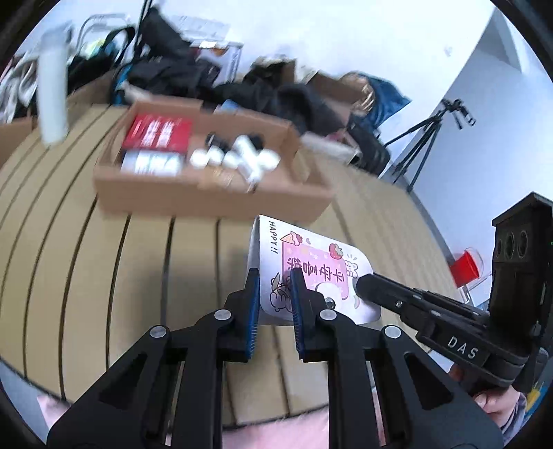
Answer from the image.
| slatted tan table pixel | (104,276) |
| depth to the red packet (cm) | 28 |
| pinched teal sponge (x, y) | not in frame |
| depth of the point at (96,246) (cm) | 18 |
